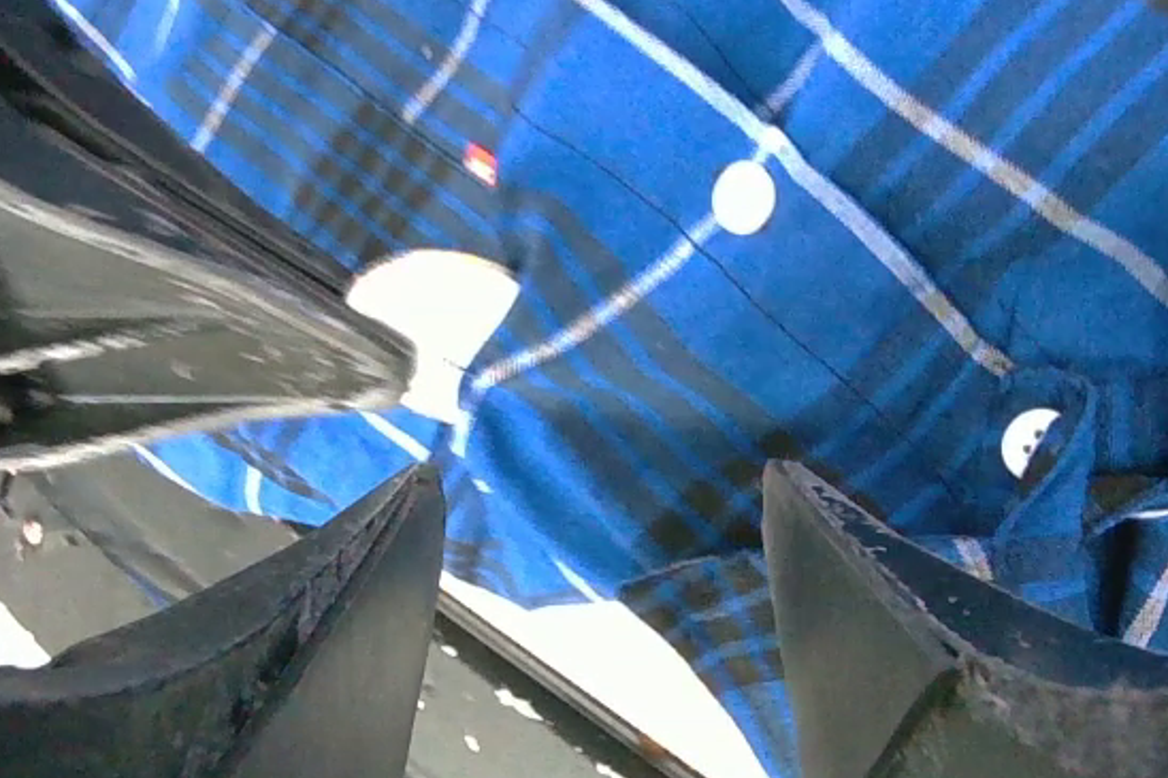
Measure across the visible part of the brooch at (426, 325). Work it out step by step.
Real span ≈ 2.7 cm
Edge pixels: (348, 294), (481, 347)
Span in pixels = √((481 - 348)² + (347 - 294)²) = 143 px
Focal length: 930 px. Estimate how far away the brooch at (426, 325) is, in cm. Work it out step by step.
Distance from the camera = focal length × real span / span in pixels = 930 × 2.7 / 143 = 17.6 cm
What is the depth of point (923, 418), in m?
0.169
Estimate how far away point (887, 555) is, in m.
0.101
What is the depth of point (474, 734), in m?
0.269
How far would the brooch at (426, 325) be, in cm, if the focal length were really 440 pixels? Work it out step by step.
Distance from the camera = focal length × real span / span in pixels = 440 × 2.7 / 143 = 8.3 cm
